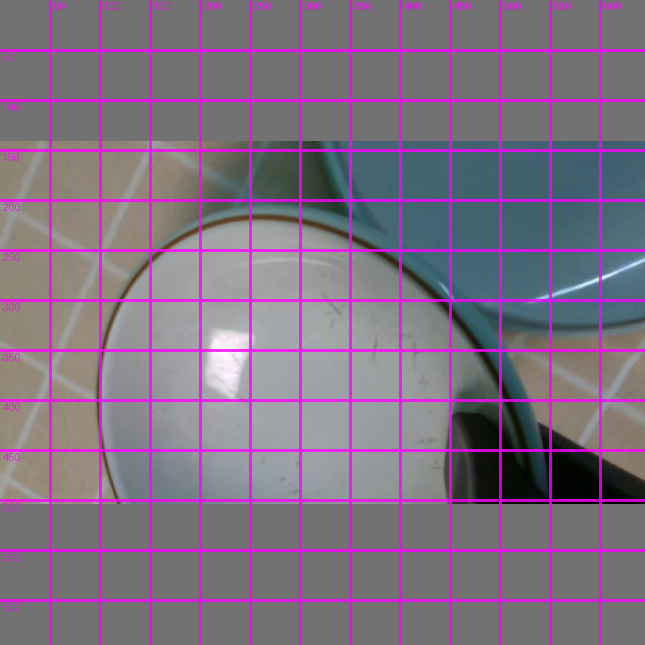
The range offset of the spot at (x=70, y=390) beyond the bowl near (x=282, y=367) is 4.8 cm.
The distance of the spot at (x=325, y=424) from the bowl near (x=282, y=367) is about 2.0 cm.
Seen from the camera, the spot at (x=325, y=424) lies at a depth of 12.9 cm.
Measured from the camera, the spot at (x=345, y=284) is 11.1 cm away.
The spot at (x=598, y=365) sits 16.0 cm from the camera.
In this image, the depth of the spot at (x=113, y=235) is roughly 16.9 cm.
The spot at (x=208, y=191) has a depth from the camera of 16.5 cm.
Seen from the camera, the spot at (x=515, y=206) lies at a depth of 15.0 cm.
